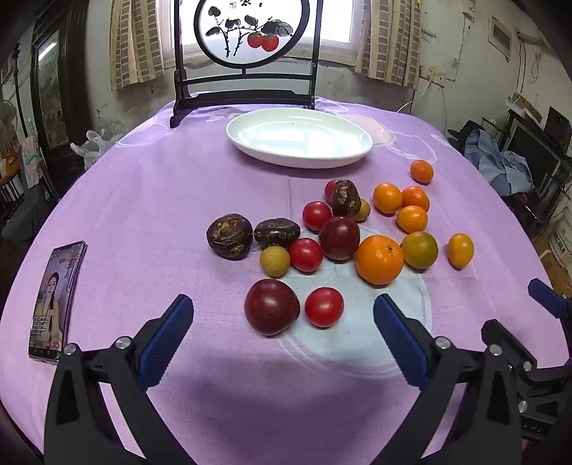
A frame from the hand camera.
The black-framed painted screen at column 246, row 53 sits 385 millimeters from the camera.
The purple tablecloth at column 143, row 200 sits 249 millimeters from the camera.
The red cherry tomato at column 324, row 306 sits 150 millimeters from the camera.
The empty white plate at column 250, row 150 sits 280 millimeters from the camera.
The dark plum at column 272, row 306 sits 137 millimeters from the camera.
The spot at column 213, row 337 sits 150 millimeters from the camera.
